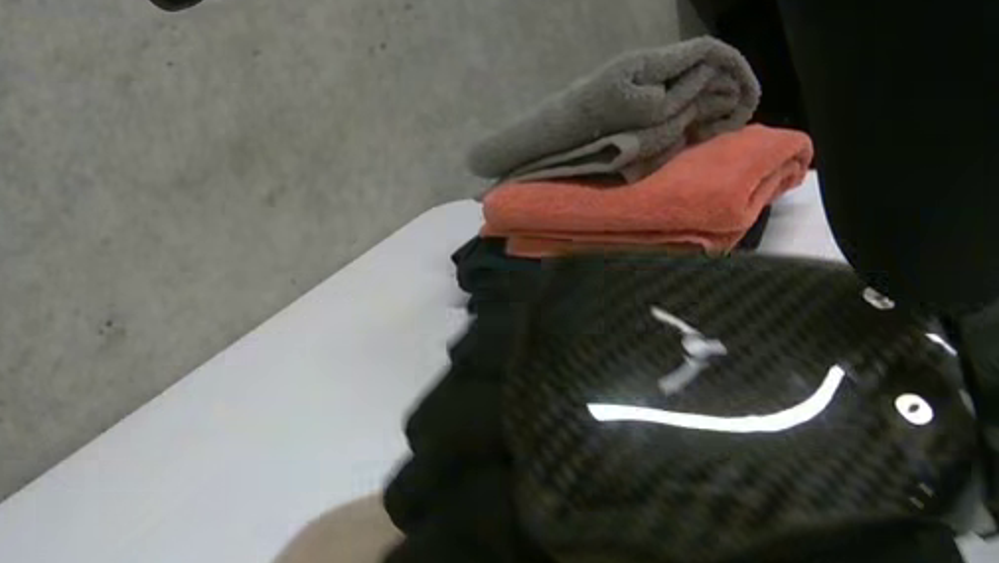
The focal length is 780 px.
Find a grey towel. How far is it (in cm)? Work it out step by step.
Pixel: (656, 101)
Edges: (508, 179), (743, 59)
Apparent size = sqrt((743 - 508)**2 + (179 - 59)**2) = 264 px
True size ~ 20.3 cm
Distance from the camera = focal length * true size / apparent size = 780 * 20.3 / 264 = 60.0 cm
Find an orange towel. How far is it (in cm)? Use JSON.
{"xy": [703, 200], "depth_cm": 50.1}
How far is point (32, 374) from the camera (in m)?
0.593
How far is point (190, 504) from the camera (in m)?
0.483
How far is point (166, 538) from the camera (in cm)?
45.6
